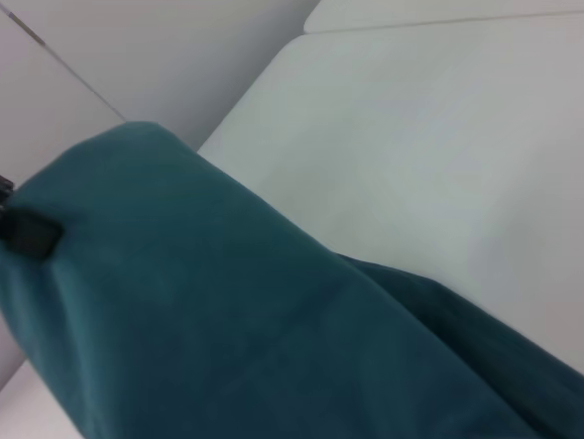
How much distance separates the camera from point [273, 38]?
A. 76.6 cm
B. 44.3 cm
A.
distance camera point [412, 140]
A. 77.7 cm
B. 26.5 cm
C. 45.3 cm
C.
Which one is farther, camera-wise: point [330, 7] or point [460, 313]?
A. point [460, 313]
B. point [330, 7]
B.
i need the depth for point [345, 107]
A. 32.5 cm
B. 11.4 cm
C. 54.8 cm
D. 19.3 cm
C.
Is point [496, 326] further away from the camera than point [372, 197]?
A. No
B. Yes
A.
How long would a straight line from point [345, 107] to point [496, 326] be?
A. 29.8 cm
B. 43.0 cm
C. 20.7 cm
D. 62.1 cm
A.
